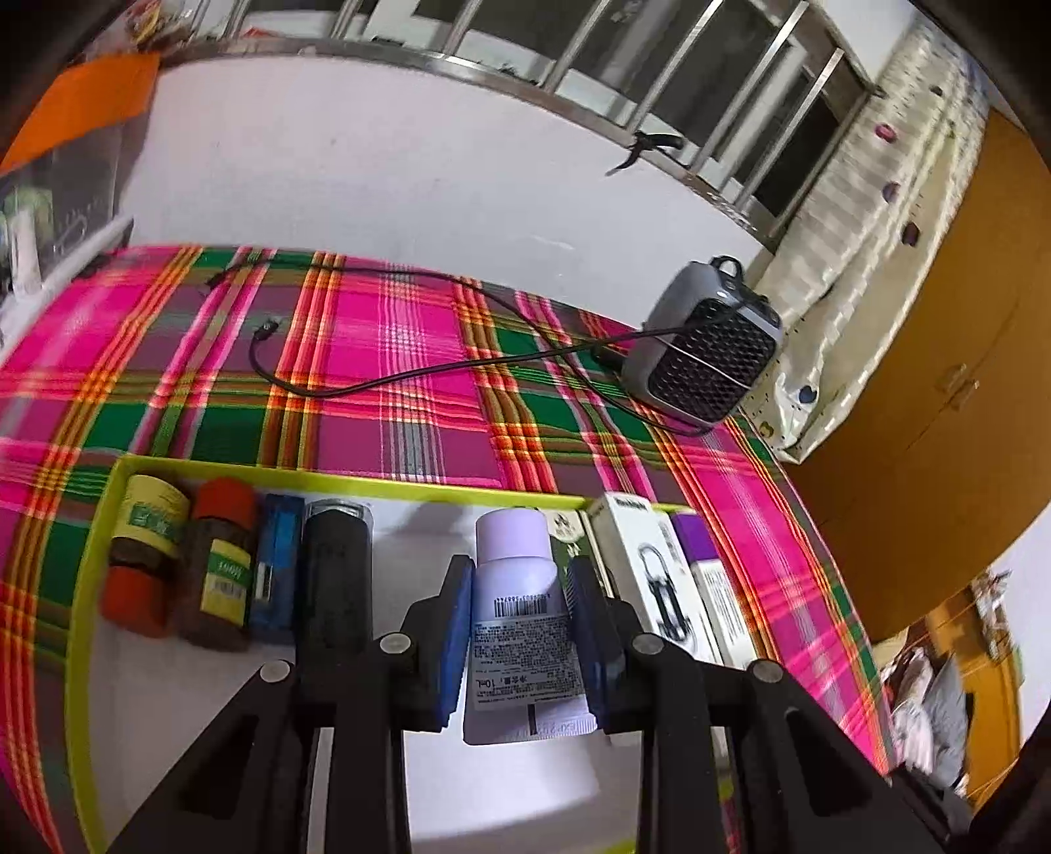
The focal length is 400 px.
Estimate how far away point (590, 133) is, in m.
0.407
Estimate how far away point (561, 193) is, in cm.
47.3
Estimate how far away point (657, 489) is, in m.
0.269
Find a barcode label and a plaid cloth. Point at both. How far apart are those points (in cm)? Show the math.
Barcode label: at (509, 606), depth ≈ 10.6 cm
Plaid cloth: at (527, 422), depth ≈ 25.2 cm
Gap in the image plane ≈ 6.5 cm
Depth gap = 25.2 - 10.6 = 14.6 cm
Distance = √(gap in the image plane² + depth gap²) = √(6.5² + 14.6²) = 16.0 cm
